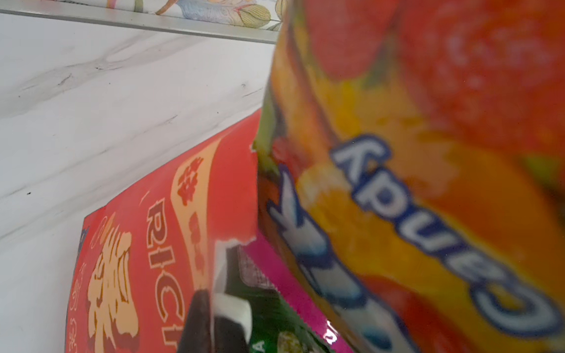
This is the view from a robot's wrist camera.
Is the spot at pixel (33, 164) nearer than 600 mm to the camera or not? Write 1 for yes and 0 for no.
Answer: 1
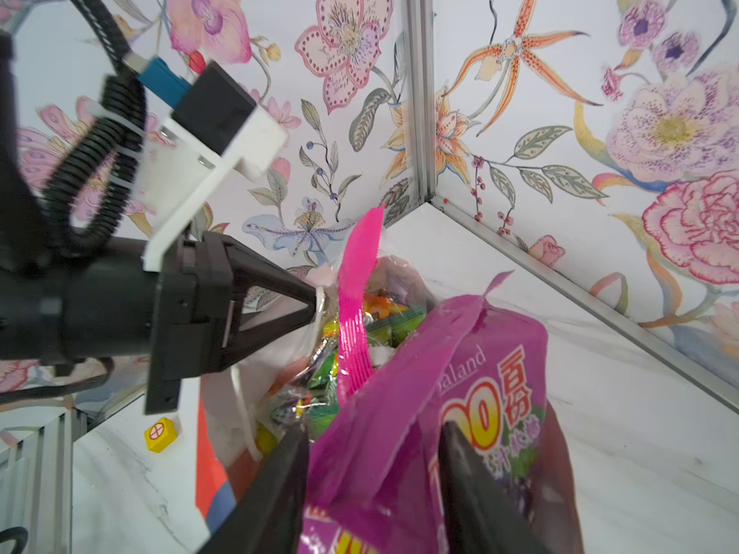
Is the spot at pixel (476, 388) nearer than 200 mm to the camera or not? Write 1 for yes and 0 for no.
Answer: 1
